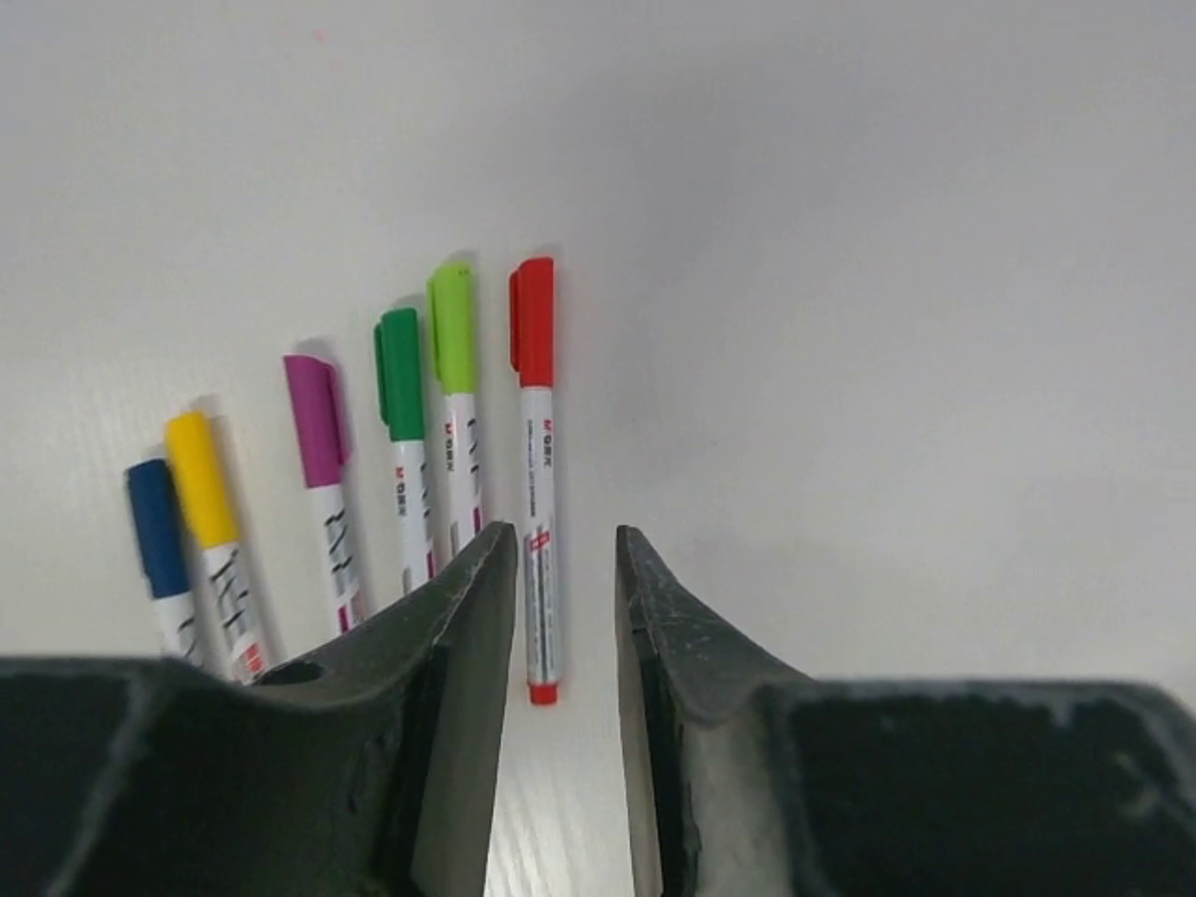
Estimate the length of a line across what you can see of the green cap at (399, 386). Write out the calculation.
Real size ~ 4.0 cm
Edges: (395, 311), (402, 440)
Size in pixels = sqrt((402 - 395)**2 + (440 - 311)**2) = 129 px
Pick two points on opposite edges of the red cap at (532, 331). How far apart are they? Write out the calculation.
Real size ~ 4.0 cm
Edges: (531, 259), (534, 386)
Size in pixels = sqrt((534 - 531)**2 + (386 - 259)**2) = 127 px
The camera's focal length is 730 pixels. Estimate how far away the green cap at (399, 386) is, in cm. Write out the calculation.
Distance from the camera = focal length * real size / size in pixels = 730 * 4.0 / 129 = 22.6 cm
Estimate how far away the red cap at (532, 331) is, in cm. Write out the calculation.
Distance from the camera = focal length * real size / size in pixels = 730 * 4.0 / 127 = 23.0 cm
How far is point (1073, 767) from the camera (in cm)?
3.1
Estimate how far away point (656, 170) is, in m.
0.246
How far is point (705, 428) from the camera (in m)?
0.243
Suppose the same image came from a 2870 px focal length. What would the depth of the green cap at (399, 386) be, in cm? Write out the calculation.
Distance from the camera = focal length * real size / size in pixels = 2870 * 4.0 / 129 = 89.0 cm
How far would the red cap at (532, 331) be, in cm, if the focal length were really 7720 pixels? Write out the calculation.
Distance from the camera = focal length * real size / size in pixels = 7720 * 4.0 / 127 = 243.1 cm
